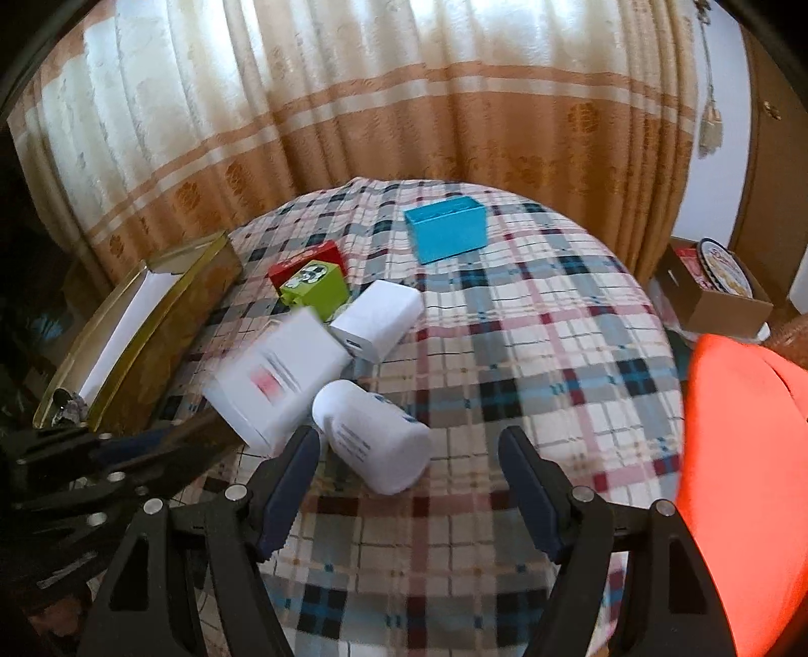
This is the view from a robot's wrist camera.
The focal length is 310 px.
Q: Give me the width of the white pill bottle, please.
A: around 3.2 centimeters
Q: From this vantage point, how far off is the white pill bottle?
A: around 11.3 centimeters
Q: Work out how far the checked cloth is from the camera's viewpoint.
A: around 17.7 centimeters
